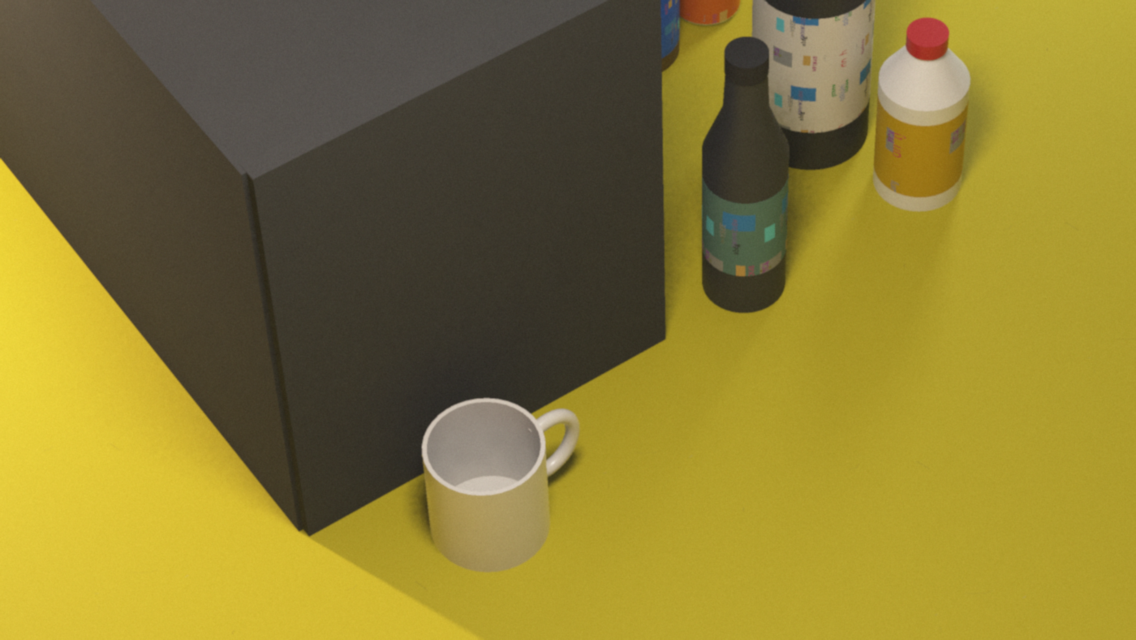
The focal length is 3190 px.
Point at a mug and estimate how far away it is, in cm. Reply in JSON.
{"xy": [492, 481], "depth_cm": 218.2}
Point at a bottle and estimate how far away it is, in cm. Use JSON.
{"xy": [745, 188], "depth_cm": 218.0}
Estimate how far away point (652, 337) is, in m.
2.254
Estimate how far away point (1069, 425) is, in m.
2.203
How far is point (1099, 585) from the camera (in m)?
2.114
